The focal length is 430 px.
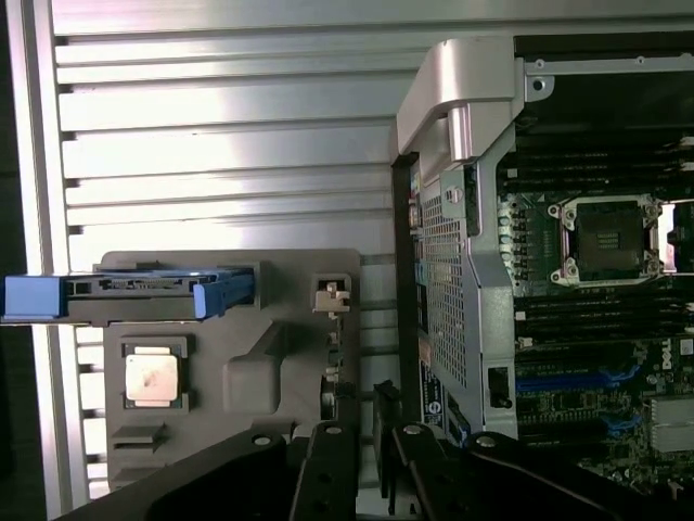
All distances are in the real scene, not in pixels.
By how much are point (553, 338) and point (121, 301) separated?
324 millimetres

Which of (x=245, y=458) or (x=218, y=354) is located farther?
(x=218, y=354)

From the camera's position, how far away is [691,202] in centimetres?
36.0

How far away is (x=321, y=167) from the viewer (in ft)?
1.206

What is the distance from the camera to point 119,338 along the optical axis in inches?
13.76

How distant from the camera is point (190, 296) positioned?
21.3 cm

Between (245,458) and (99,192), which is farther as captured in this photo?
(99,192)

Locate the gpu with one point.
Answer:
(332, 397)

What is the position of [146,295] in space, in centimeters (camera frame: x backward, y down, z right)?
(-21.2, 1.5, -9.9)

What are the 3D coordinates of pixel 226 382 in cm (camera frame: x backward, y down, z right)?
(-22.5, 6.2, -6.3)

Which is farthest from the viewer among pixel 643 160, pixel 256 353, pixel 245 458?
pixel 643 160

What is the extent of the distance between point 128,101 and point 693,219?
19.45 inches

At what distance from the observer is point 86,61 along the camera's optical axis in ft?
1.188

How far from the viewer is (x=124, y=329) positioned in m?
0.359

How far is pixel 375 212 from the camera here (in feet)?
1.213

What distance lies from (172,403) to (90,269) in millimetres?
135

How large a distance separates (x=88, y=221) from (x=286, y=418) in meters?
0.241

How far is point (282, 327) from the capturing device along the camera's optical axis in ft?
1.147
